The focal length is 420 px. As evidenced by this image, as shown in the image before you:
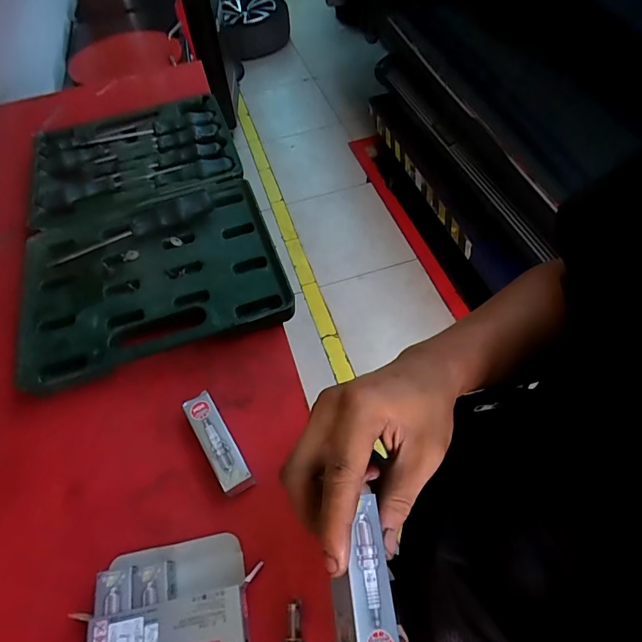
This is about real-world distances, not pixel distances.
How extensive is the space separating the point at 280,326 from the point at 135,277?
16.9cm

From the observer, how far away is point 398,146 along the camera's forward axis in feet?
6.779

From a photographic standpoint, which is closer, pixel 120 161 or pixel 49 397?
pixel 49 397

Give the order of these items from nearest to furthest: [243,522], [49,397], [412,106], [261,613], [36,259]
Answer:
[261,613]
[243,522]
[49,397]
[36,259]
[412,106]

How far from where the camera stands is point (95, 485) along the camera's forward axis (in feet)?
1.133

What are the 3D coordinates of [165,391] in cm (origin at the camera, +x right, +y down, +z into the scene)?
(-14.5, 6.6, 38.4)

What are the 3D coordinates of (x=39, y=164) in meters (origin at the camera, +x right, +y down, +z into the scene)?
(-0.381, -0.212, 0.553)

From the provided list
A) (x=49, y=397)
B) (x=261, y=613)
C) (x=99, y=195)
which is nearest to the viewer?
(x=261, y=613)

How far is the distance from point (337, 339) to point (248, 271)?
4.437 ft

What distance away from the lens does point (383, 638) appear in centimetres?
20.7

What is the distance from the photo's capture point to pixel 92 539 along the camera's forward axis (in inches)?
12.72

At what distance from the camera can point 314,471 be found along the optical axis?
25.0cm

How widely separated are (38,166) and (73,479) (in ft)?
1.434

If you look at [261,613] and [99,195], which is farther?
[99,195]

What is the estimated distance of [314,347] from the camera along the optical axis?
1.721 m

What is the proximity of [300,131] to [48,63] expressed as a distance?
1702 millimetres

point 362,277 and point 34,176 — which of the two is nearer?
point 34,176

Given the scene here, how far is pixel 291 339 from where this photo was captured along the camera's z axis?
67.61 inches

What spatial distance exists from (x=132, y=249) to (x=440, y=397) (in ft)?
1.206

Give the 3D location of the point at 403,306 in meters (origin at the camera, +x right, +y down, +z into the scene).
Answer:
(0.370, -0.066, 1.907)

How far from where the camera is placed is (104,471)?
13.79 inches

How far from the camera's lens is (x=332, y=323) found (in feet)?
5.986

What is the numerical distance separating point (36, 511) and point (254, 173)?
219.1 centimetres
